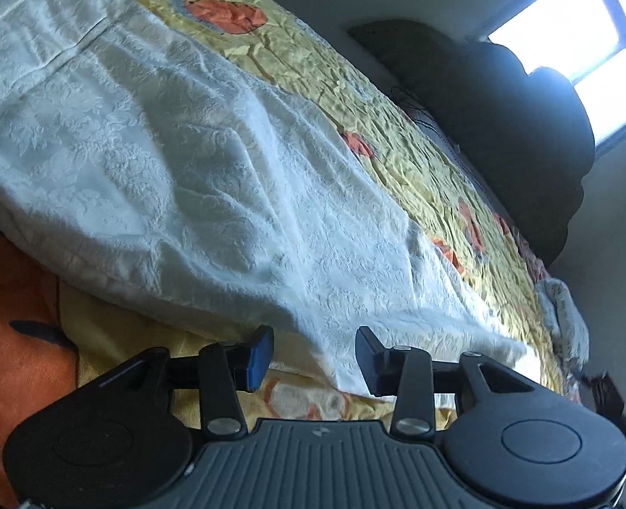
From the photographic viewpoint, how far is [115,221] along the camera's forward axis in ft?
0.365

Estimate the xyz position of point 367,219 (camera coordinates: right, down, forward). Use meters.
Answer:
(0.051, -0.033, 0.298)

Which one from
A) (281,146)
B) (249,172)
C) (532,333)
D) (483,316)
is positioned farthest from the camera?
(532,333)

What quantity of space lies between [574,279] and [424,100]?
178.6 cm

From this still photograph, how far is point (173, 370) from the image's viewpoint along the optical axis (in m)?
0.086

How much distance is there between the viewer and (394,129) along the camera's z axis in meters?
0.572

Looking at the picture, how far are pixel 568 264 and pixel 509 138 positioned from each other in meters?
1.324

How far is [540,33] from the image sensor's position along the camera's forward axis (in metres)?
1.010

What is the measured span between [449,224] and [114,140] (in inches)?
19.38

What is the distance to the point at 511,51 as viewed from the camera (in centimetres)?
107.1

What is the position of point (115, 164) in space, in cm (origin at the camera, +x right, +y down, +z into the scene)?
(-9.1, -4.2, 12.5)

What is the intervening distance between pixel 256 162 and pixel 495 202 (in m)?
1.780

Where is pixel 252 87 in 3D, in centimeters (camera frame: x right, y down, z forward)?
(-5.4, -14.7, 25.3)

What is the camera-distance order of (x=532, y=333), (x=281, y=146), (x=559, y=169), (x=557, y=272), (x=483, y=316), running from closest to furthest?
(x=281, y=146) < (x=483, y=316) < (x=532, y=333) < (x=559, y=169) < (x=557, y=272)

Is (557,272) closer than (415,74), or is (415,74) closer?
(415,74)

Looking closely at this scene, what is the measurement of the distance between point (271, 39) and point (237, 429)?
1.562 feet

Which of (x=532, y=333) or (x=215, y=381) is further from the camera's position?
(x=532, y=333)

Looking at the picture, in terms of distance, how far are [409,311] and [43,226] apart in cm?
26.3

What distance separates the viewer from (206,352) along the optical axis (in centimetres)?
9.2

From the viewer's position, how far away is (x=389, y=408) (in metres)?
0.187

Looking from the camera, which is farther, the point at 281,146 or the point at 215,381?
the point at 281,146

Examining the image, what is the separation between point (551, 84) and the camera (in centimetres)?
112.3

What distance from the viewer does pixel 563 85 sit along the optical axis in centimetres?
110.5
